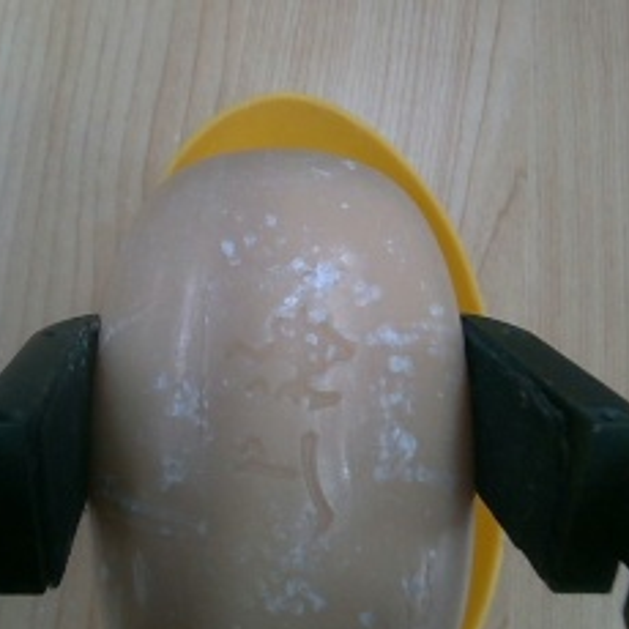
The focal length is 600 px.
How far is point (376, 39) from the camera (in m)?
0.194
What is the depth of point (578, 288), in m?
0.184
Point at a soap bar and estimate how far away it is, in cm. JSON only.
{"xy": [280, 474], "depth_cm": 6.8}
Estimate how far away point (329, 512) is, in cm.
6.8
